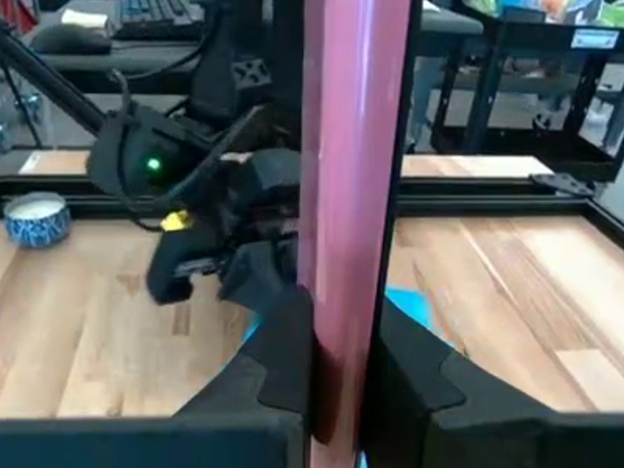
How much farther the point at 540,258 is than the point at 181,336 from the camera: 15.8 cm.
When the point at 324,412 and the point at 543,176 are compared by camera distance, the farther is the point at 543,176.
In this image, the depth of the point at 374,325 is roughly 8.1 cm.
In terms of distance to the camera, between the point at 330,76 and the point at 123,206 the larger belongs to the point at 123,206.
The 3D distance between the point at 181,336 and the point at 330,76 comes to 37.8 cm.
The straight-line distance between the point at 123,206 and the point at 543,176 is 56.1 cm.
